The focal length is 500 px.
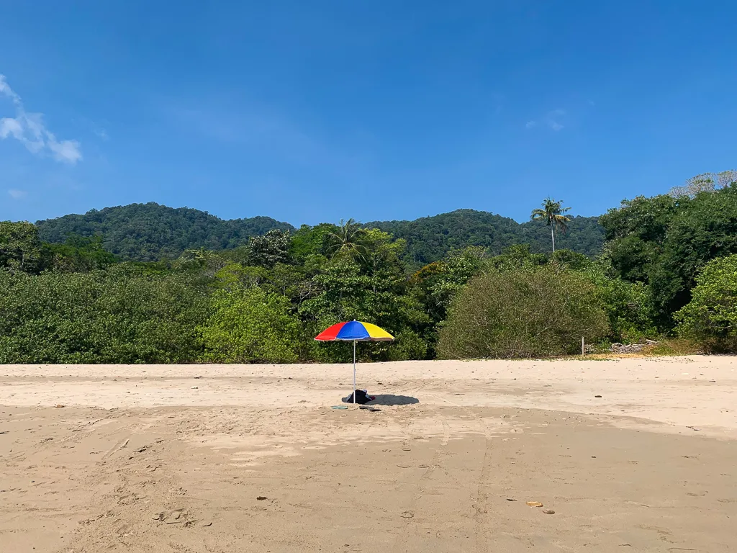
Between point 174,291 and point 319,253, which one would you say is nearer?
point 174,291

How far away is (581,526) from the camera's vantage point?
4.13m

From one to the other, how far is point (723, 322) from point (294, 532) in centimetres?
1966

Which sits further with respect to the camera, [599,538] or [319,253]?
[319,253]

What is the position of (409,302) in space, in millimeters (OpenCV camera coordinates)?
(2339, 1469, 28516)

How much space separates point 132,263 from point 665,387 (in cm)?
4806

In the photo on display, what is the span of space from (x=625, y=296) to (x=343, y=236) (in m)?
25.2

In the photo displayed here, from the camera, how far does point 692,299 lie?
19.8 m

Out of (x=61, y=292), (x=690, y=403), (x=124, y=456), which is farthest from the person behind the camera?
(x=61, y=292)

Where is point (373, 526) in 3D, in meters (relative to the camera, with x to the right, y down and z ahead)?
(0.04, 2.12, 4.21)

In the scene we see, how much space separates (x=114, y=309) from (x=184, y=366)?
6414mm

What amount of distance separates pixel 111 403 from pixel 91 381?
165 inches

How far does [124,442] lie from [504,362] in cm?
1229

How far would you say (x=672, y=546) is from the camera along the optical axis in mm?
3746

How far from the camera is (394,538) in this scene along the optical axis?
4.00 metres

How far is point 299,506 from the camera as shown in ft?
15.2

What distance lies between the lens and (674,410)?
8.19 m

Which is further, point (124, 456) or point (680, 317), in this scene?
point (680, 317)

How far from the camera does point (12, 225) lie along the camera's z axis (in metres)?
40.2

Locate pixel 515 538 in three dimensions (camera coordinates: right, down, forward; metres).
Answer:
(1.17, 2.09, 3.96)

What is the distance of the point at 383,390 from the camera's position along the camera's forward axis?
437 inches

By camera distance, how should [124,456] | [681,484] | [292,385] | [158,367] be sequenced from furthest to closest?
[158,367], [292,385], [124,456], [681,484]

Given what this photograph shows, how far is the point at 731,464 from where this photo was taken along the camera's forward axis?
5.50 meters
